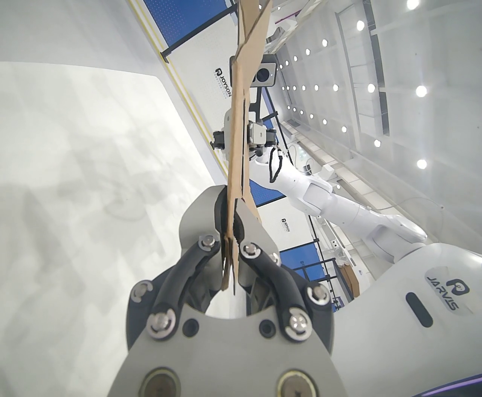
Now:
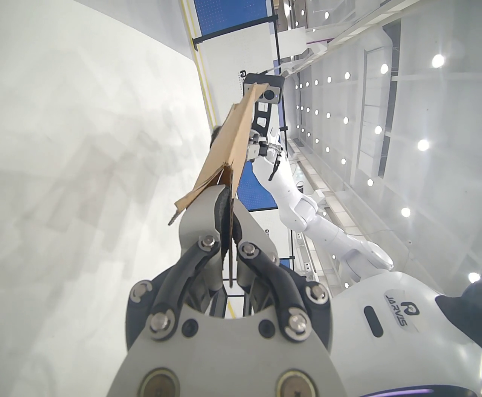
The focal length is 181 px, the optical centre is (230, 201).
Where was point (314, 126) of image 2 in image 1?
[305, 102]
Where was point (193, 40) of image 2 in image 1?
[162, 54]
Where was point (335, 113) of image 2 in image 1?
[323, 84]
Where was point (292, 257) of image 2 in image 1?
[316, 239]
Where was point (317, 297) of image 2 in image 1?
on the gripper
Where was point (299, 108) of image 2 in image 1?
[285, 89]
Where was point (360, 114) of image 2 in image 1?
[349, 77]
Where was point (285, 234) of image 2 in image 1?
[304, 218]
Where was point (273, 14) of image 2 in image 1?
[233, 4]
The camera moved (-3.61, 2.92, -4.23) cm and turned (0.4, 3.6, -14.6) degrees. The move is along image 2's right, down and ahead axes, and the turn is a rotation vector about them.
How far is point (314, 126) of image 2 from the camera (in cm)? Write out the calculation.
In image 1: (305, 102)
Lens distortion: small
Without the rotation = (305, 102) rotated by (-0.4, -3.6, 14.6) degrees = (313, 126)
Disparity in x = 313 - 314 = -1 px, too small to triangulate
Estimated depth: about 652.5 cm
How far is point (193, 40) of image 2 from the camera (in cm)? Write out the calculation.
In image 1: (162, 54)
Lens distortion: too large to triangulate
Estimated depth: about 245.0 cm
